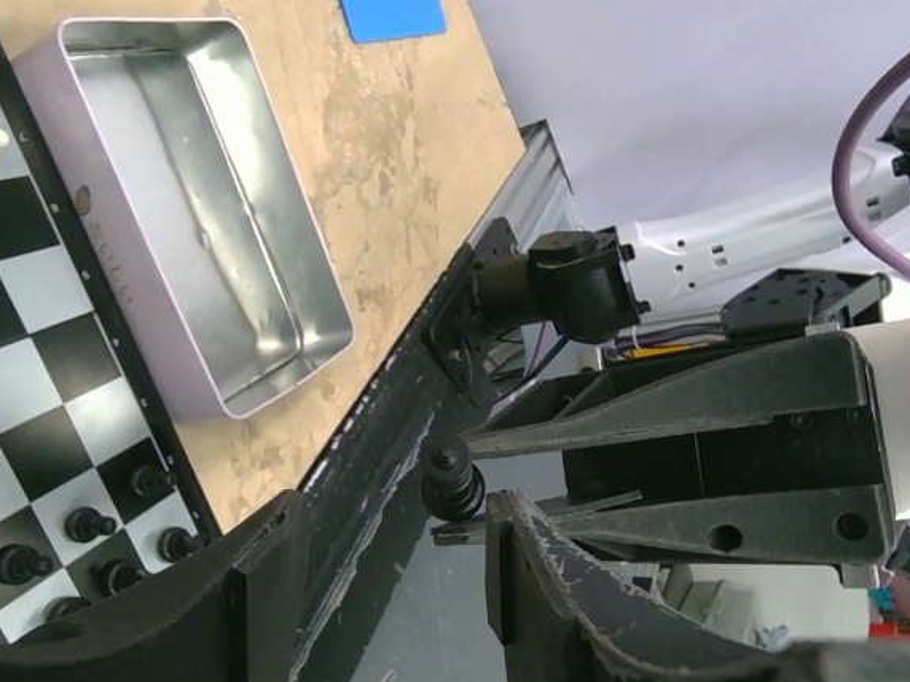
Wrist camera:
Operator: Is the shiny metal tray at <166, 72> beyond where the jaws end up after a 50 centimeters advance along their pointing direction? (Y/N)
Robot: N
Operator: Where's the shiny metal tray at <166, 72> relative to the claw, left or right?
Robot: left
